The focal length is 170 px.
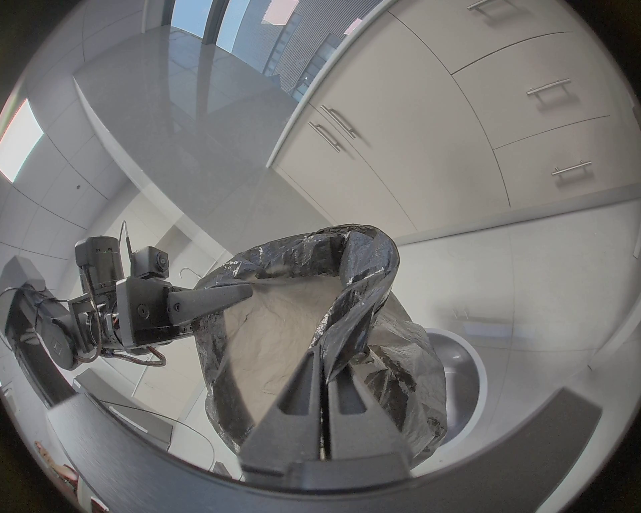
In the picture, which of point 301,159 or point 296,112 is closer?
point 296,112

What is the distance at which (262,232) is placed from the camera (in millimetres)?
761

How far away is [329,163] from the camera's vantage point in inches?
25.37

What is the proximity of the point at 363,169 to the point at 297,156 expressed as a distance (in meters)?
0.298

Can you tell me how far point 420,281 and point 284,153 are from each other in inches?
31.93

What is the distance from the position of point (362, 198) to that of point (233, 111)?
86.4 cm

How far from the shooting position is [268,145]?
0.815 meters

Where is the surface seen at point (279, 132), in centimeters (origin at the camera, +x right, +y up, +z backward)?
(-23.5, 72.0, -85.6)

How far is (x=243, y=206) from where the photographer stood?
0.722m

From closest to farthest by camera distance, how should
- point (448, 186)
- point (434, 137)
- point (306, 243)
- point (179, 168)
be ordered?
point (306, 243) → point (434, 137) → point (448, 186) → point (179, 168)

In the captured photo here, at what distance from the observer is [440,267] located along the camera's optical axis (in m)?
0.619

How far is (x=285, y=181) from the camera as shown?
849mm

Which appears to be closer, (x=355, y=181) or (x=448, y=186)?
(x=448, y=186)

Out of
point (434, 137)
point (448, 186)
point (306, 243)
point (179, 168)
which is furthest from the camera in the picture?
point (179, 168)

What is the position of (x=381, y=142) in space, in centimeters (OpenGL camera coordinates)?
(19.6, 36.6, -47.3)

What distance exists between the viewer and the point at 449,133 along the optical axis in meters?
0.338

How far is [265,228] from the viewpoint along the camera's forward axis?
770 millimetres

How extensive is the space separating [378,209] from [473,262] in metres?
0.437

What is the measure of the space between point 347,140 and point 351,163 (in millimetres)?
91

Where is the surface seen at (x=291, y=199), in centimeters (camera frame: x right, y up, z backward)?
(-14.6, 29.6, -85.8)

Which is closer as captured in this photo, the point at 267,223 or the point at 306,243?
the point at 306,243

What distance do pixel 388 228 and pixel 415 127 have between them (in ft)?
1.506

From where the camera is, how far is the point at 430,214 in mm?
589
